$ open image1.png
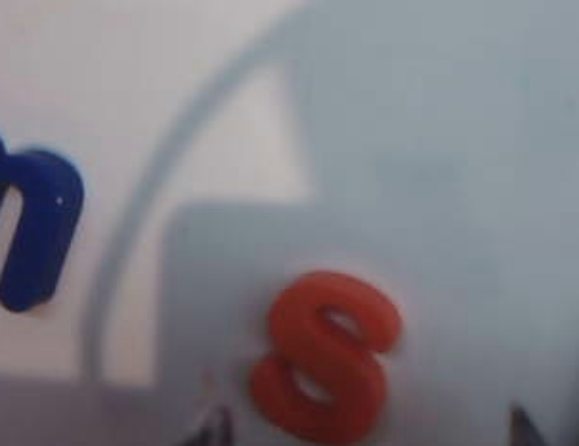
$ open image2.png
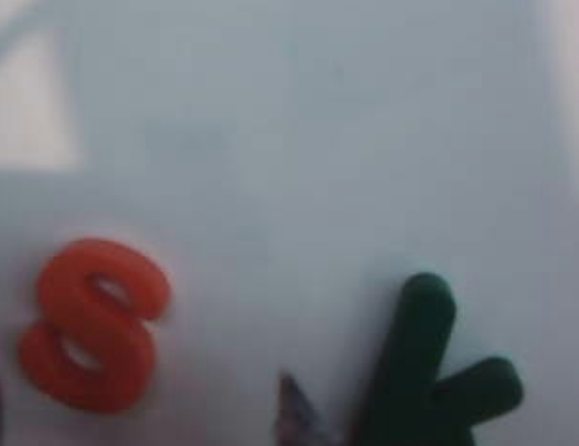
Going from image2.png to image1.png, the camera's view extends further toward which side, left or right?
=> Left.
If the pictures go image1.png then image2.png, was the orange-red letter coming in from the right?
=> Yes.
